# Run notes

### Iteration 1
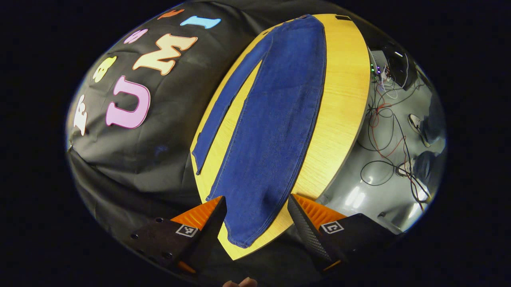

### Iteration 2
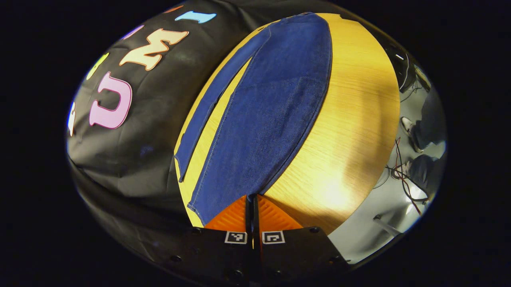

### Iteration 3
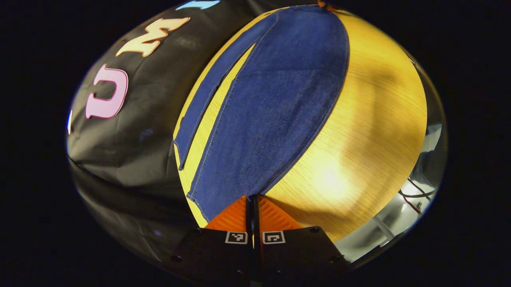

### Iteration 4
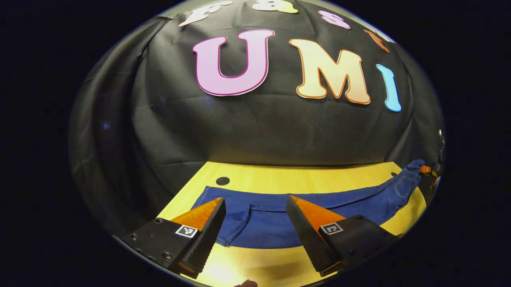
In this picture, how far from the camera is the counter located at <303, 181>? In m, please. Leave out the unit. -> 0.419
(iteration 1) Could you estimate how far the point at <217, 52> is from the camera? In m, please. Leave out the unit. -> 0.574
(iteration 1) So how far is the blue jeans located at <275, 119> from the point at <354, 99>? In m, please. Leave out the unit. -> 0.127
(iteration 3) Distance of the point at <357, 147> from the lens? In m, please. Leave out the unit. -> 0.080
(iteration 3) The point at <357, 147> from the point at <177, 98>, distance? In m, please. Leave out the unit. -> 0.741
